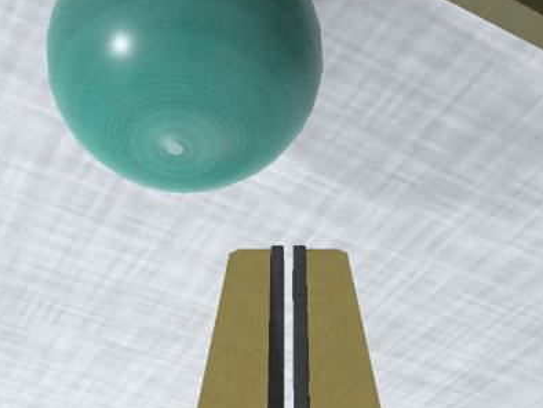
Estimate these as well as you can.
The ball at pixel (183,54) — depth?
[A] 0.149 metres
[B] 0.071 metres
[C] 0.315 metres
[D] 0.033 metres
[A]
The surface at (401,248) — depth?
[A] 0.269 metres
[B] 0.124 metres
[A]
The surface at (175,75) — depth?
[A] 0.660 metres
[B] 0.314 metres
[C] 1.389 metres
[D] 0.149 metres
[D]
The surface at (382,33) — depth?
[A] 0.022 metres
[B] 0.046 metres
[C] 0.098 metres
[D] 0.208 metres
[D]
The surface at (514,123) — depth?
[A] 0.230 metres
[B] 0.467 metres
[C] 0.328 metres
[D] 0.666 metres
[A]
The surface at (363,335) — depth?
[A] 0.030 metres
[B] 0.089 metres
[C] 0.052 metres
[B]
